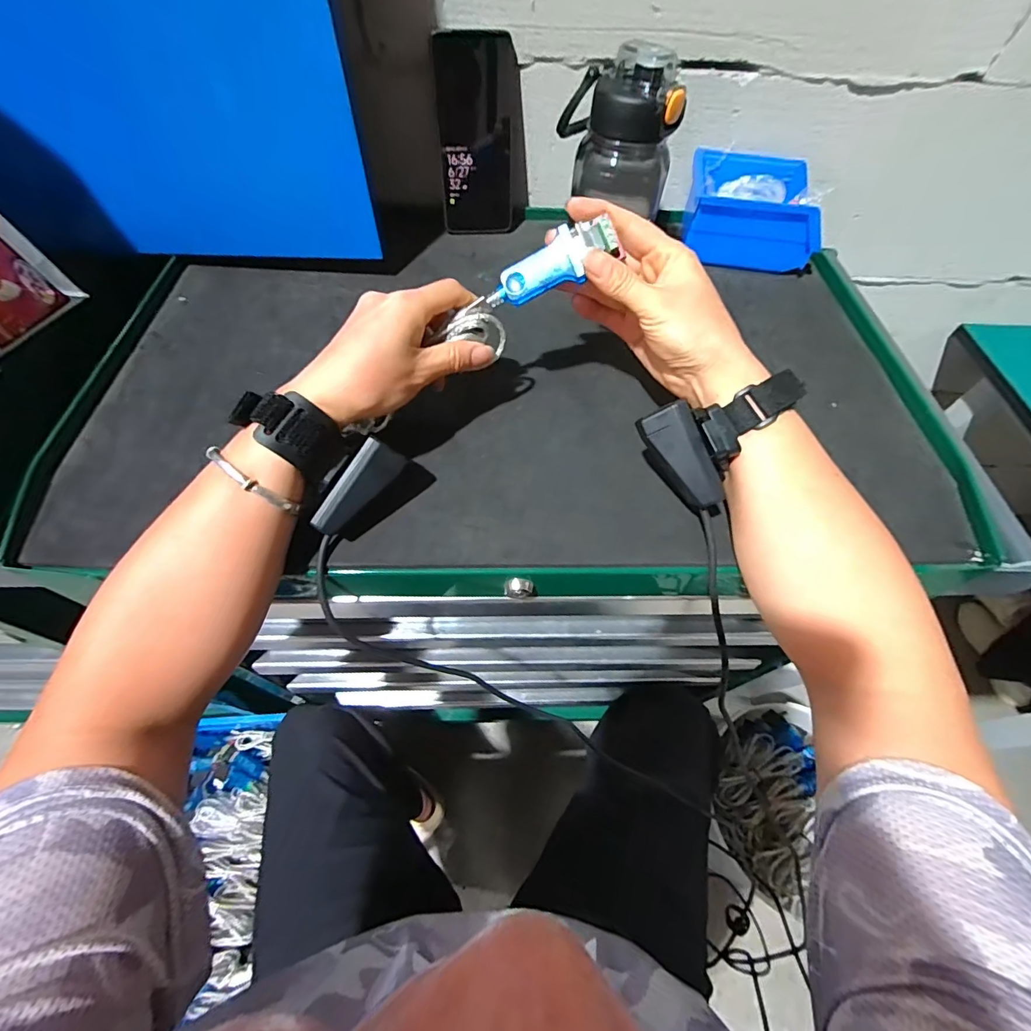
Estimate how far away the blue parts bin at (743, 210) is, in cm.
49.1
